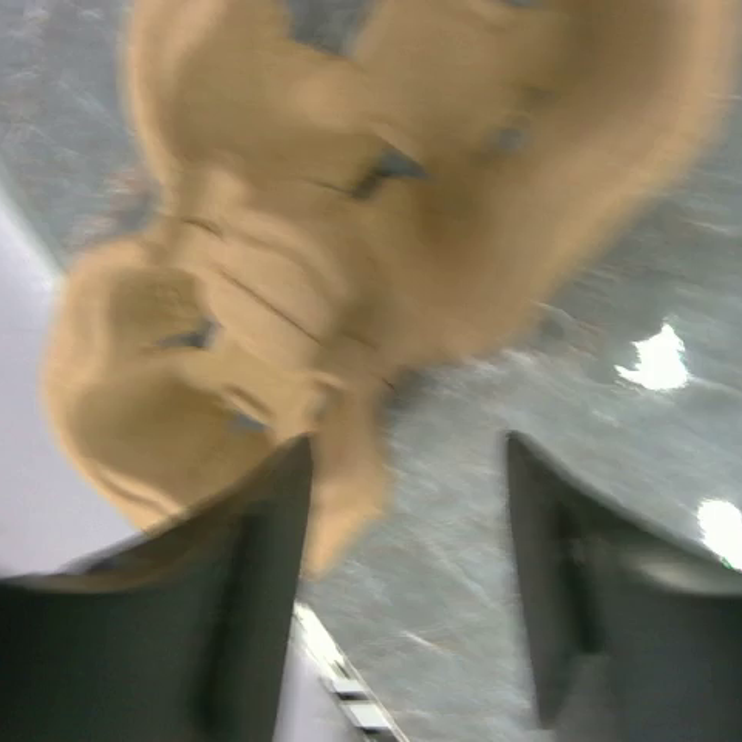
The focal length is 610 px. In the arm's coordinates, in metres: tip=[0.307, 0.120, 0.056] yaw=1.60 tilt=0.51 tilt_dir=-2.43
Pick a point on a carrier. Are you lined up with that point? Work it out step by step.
Carrier: pixel (376, 201)
Where the gripper would land: (459, 369)
Offset right in the picture ≈ -0.016 m
Offset up in the picture ≈ 0.055 m
Picture right, in the arm's axes = (cos(yaw), sin(yaw)) = (cos(1.60), sin(1.60)) = (-0.029, 1.000)
Picture up, in the arm's axes = (-sin(yaw), cos(yaw)) = (-1.000, -0.029)
Move = offset right · picture right + offset up · picture up = -0.016 · (-0.029, 1.000) + 0.055 · (-1.000, -0.029) = (-0.055, -0.018) m
Target = tip + move = (0.307, 0.120) + (-0.055, -0.018) = (0.252, 0.102) m
Length of the move = √((-0.055)² + (-0.018)²) = 0.058 m
Lined up (within 0.02 m)? 0.058 ≥ 0.02, so no
